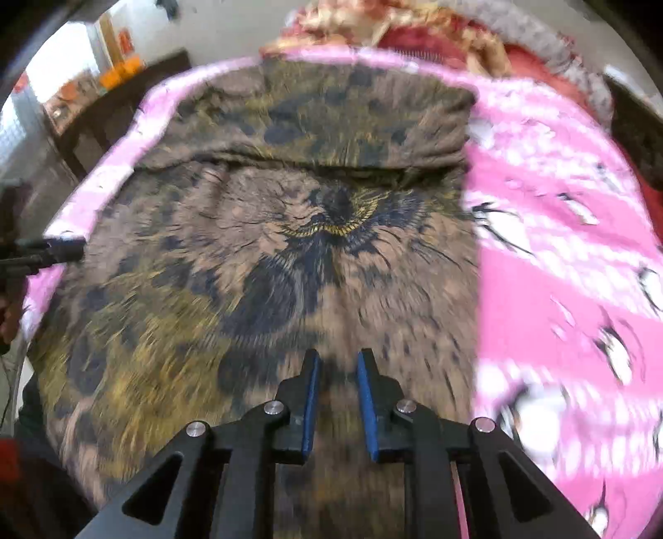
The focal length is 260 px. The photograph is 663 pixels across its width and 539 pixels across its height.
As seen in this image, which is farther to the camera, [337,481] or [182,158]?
[182,158]

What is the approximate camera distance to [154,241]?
0.186m

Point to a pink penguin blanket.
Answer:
(559, 207)

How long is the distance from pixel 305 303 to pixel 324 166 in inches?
4.71

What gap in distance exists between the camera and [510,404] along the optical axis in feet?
0.324

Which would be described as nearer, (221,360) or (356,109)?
(221,360)

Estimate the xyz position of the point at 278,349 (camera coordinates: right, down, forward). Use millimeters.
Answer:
(-29, 30, 131)

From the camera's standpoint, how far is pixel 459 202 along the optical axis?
16.4cm

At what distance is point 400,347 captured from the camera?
121 millimetres

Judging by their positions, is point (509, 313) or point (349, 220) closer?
point (509, 313)

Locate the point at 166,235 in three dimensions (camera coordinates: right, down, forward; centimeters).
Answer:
(-14.7, -5.1, 18.6)

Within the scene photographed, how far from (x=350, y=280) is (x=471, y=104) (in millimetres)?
251

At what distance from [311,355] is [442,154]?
0.180m

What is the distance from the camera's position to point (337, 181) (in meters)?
0.191

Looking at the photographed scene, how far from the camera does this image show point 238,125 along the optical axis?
0.240 metres

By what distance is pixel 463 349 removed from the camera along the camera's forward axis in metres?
0.114

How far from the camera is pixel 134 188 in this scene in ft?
0.801

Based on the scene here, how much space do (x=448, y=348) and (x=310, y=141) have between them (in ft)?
0.668
